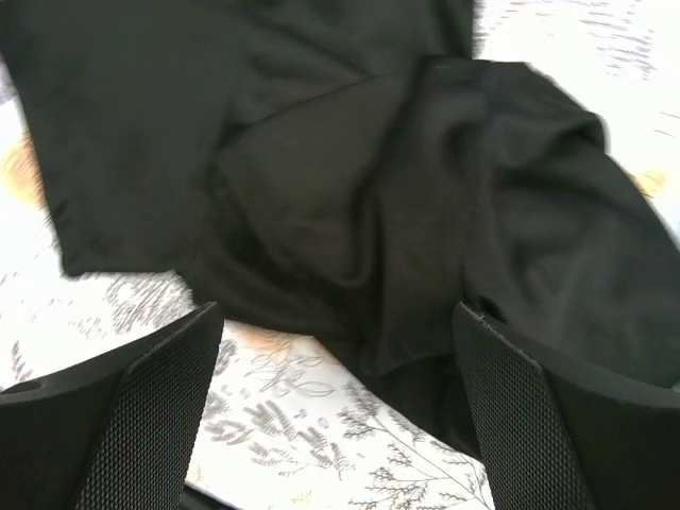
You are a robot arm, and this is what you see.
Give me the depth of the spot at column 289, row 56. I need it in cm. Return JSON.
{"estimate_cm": 21.8}

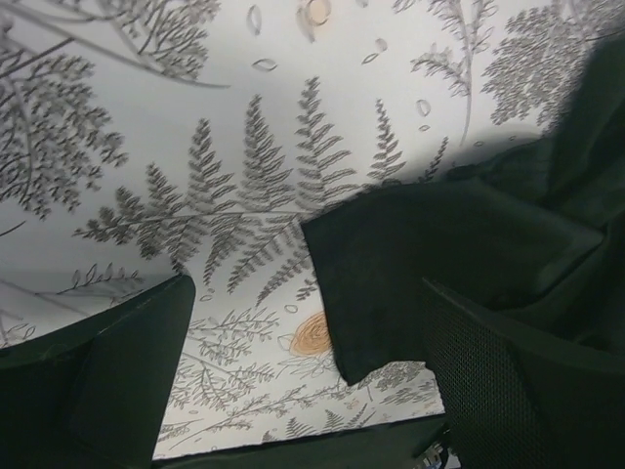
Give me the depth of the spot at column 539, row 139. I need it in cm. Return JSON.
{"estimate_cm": 19.0}

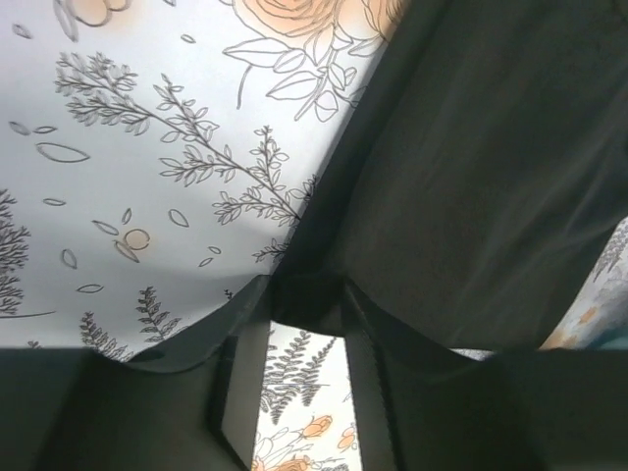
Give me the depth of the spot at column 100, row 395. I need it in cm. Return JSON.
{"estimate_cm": 3.8}

